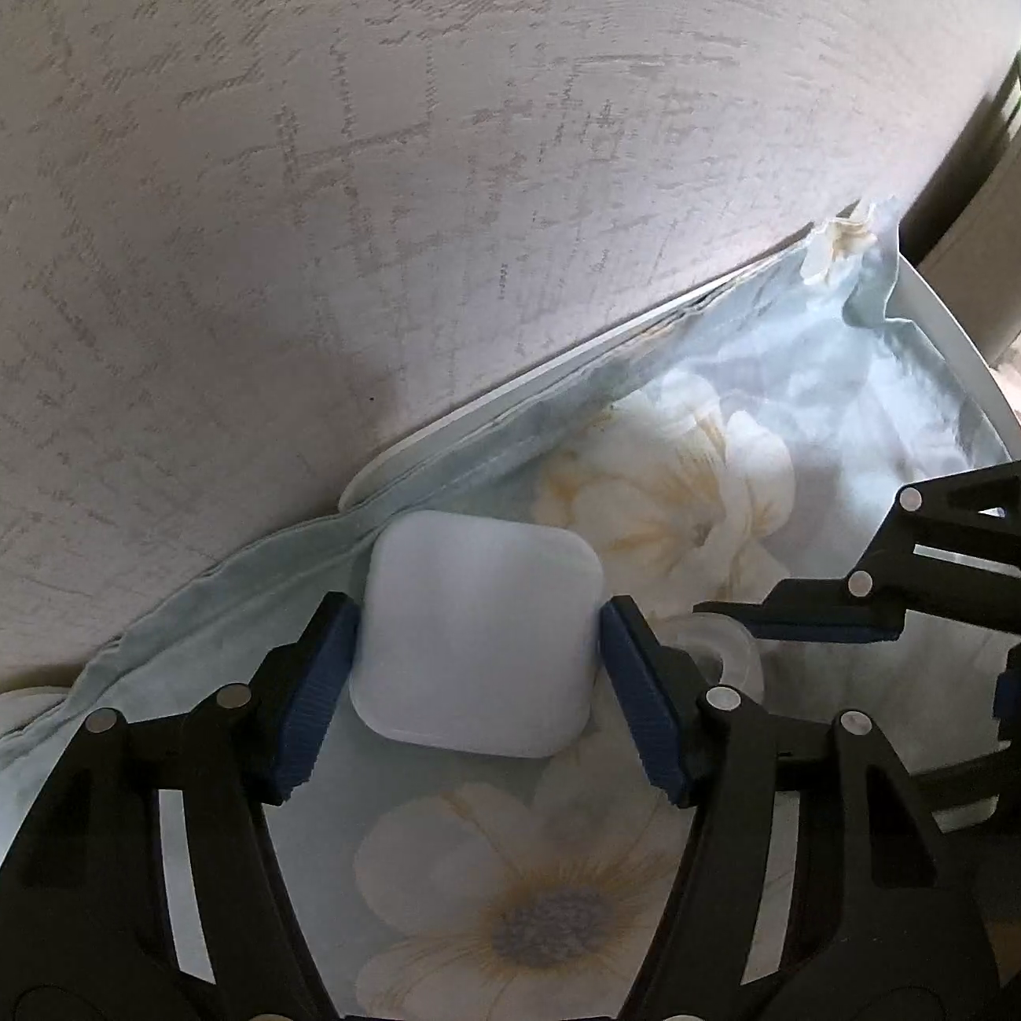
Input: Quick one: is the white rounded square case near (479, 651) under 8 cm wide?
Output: yes
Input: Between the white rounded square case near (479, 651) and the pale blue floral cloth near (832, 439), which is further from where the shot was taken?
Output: the pale blue floral cloth
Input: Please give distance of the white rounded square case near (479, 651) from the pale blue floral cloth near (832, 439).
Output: 17.1 cm
